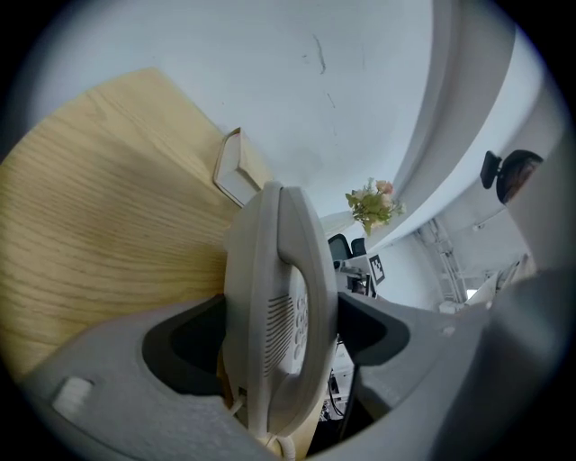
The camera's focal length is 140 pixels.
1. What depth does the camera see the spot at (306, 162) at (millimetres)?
394 mm.
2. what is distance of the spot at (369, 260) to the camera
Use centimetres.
21.3 cm.
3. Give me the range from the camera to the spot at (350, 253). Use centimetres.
113.2 cm.
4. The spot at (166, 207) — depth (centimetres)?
9.6 cm.
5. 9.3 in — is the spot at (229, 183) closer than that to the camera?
Yes.
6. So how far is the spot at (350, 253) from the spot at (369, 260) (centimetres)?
102.1 cm.
